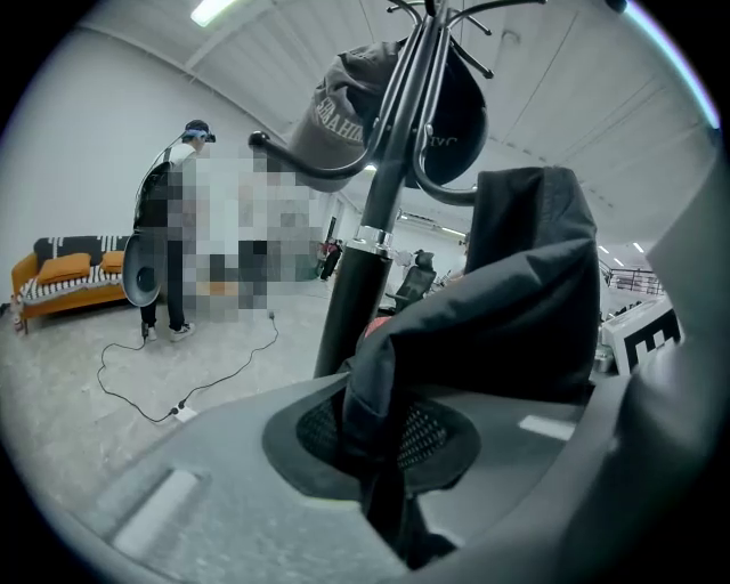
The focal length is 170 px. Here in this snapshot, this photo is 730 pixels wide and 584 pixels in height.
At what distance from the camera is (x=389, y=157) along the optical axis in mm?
134

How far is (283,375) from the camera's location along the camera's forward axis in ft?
3.701

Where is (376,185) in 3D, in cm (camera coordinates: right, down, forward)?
(1.2, -9.5, 14.3)

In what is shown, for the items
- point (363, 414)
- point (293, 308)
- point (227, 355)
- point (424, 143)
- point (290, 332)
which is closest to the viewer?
point (363, 414)

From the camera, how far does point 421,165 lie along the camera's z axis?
0.126 metres

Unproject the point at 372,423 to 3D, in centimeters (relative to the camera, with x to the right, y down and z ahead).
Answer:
(0.4, 6.6, 7.2)

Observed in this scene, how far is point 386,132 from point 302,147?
0.432 feet

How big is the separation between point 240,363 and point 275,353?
31.6 cm

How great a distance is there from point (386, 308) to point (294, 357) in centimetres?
99.1

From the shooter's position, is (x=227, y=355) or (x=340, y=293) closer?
(x=340, y=293)

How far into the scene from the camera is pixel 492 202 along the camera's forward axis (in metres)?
0.086

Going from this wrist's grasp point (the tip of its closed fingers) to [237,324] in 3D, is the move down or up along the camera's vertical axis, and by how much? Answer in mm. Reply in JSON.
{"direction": "down", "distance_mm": 305}

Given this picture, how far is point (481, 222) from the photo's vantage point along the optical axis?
0.296 feet

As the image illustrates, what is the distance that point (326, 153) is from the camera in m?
0.190

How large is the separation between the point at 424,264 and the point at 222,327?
217.5 centimetres

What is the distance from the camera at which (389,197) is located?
0.143m

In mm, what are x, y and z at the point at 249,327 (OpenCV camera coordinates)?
(-1153, 391, 1531)

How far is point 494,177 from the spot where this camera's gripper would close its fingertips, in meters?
0.151

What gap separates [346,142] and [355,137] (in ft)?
0.044

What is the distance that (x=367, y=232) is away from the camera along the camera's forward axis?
147 mm

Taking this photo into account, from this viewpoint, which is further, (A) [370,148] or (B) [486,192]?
(A) [370,148]

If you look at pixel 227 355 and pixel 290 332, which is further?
pixel 290 332

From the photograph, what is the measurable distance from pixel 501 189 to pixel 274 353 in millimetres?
1631

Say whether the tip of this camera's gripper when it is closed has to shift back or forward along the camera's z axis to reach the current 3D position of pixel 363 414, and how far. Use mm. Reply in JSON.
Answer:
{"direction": "back", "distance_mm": 36}

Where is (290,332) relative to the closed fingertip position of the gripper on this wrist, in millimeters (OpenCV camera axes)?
(-790, 409, 1616)

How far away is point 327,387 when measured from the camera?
79 mm

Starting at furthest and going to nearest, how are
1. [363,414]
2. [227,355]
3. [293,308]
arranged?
[293,308] > [227,355] > [363,414]
